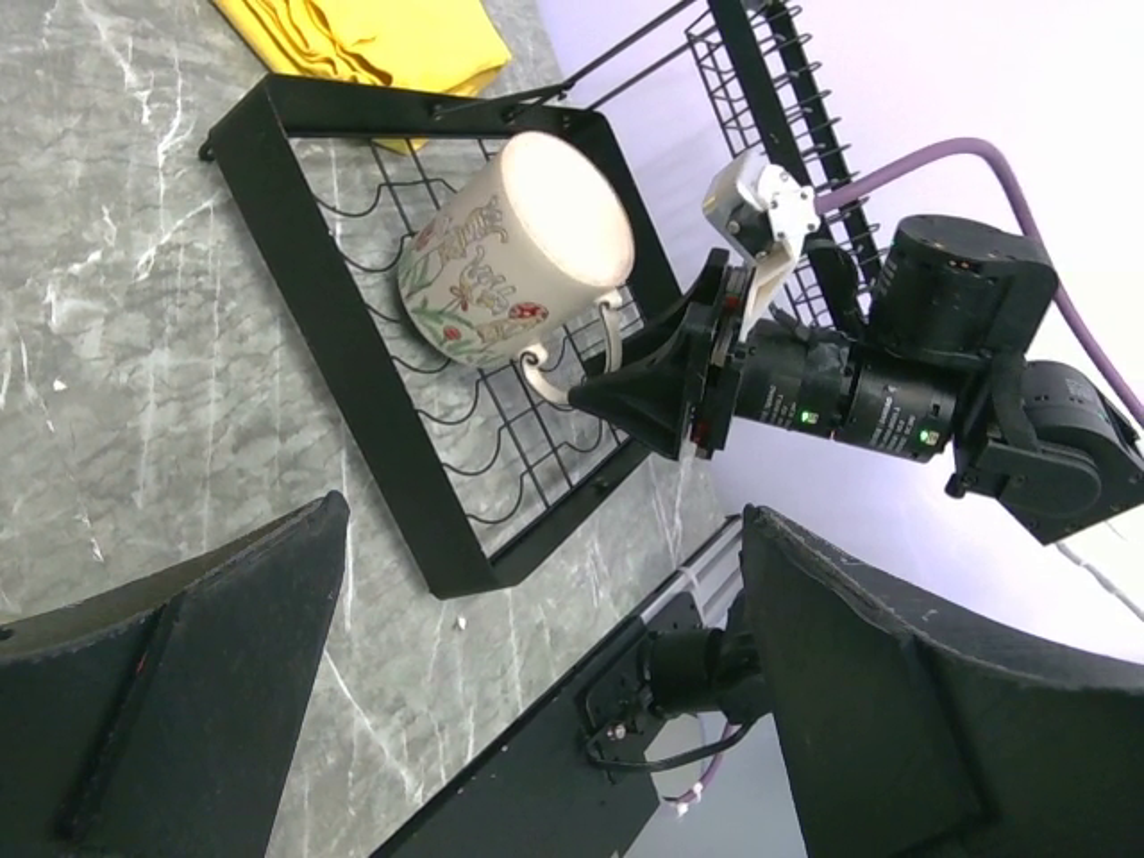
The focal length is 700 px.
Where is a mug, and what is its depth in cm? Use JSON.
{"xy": [529, 245], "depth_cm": 37.0}
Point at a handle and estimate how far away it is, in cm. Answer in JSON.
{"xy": [533, 356], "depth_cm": 44.7}
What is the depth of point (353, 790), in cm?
34.3
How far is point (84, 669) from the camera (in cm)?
7.0
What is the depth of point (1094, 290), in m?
0.606
